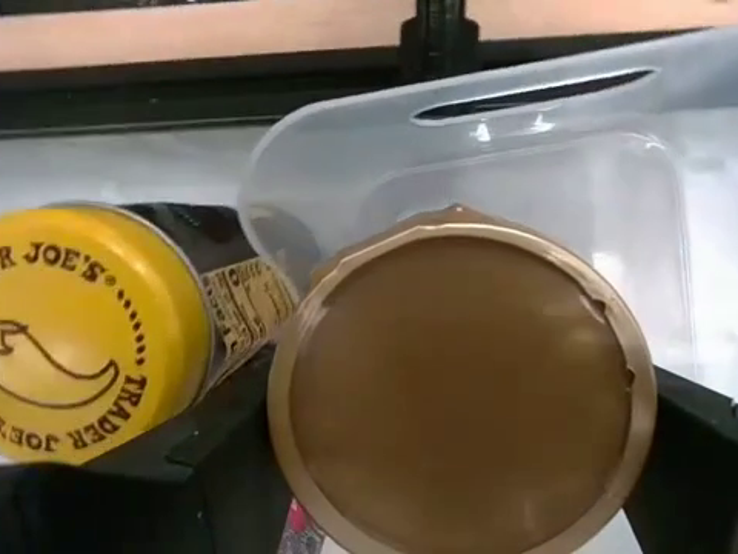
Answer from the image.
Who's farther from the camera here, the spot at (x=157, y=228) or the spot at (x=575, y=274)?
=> spot at (x=157, y=228)
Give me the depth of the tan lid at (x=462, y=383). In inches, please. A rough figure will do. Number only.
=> 3
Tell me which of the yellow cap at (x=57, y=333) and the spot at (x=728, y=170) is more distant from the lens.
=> spot at (x=728, y=170)
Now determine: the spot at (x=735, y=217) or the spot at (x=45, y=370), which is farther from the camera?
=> spot at (x=735, y=217)
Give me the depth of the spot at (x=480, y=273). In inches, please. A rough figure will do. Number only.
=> 3
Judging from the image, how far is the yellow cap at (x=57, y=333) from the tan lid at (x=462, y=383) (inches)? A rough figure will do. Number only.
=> 3
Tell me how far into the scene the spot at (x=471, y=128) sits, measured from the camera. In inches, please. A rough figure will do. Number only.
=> 7
